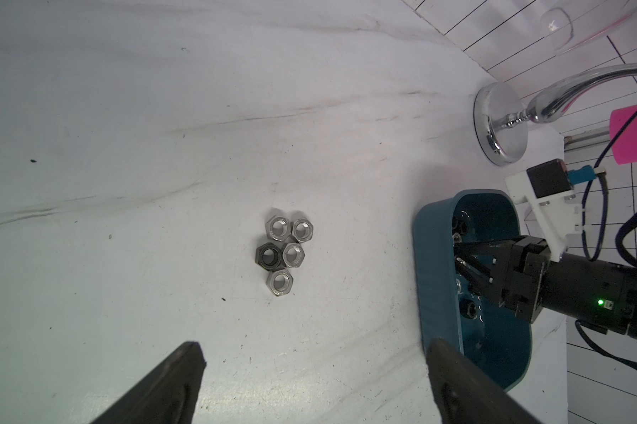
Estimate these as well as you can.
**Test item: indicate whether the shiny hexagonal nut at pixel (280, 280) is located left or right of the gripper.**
left

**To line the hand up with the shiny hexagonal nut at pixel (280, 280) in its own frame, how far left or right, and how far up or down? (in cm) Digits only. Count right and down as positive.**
[-3, 8]

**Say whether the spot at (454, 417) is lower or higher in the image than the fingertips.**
lower

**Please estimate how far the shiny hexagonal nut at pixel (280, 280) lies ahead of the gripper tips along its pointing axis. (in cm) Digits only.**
13

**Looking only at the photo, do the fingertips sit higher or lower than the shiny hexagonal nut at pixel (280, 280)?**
lower

